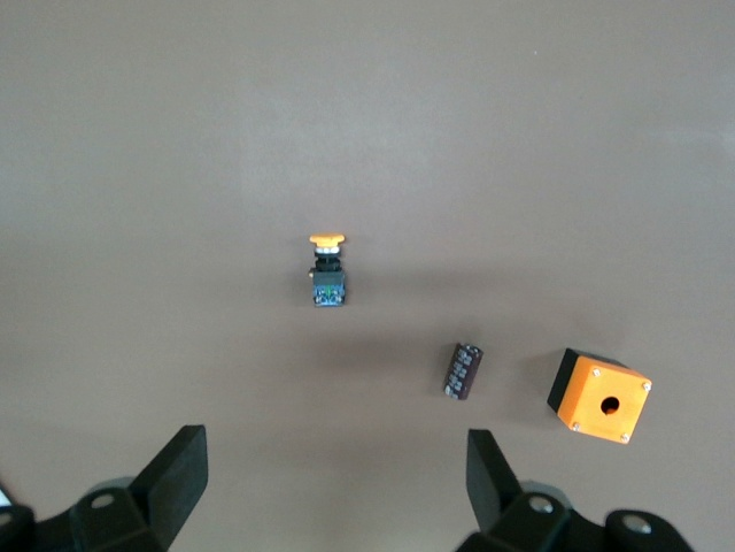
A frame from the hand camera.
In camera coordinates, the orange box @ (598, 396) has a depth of 484 millimetres.
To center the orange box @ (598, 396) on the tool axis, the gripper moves 264 millimetres right and 106 millimetres down.
